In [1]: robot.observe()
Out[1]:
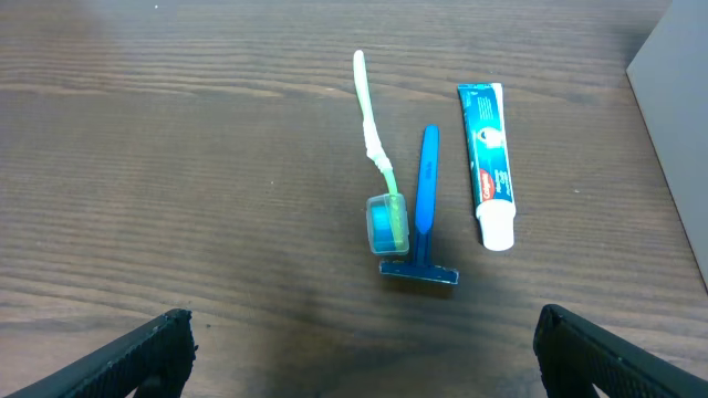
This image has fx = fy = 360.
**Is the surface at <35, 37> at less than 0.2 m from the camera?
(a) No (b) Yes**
a

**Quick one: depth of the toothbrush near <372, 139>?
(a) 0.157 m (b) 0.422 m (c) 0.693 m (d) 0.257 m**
d

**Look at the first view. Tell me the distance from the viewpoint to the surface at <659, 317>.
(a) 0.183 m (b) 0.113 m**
a

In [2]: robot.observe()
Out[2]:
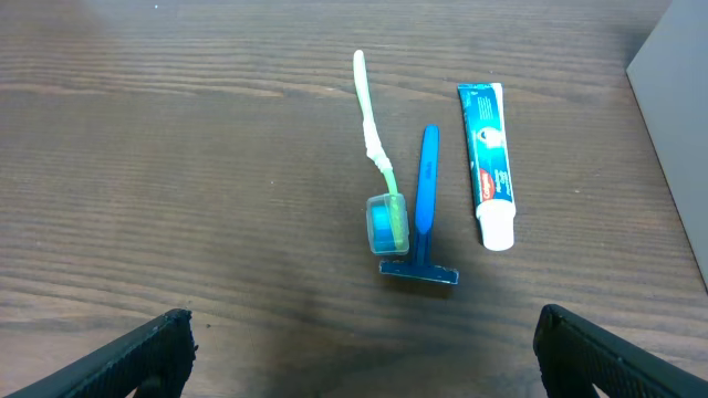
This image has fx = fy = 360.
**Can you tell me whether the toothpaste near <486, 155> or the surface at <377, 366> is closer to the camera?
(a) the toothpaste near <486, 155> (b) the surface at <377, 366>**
b

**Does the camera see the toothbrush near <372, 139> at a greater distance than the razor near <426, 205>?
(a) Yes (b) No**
a

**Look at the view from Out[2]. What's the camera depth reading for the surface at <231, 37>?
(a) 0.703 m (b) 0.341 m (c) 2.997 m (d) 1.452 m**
b

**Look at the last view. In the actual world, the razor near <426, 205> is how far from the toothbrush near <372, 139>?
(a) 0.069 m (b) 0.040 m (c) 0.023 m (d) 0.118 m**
a

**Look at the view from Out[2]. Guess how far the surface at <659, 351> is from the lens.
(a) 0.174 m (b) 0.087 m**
a

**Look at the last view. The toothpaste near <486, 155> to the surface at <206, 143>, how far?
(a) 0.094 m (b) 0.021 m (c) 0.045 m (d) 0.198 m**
d

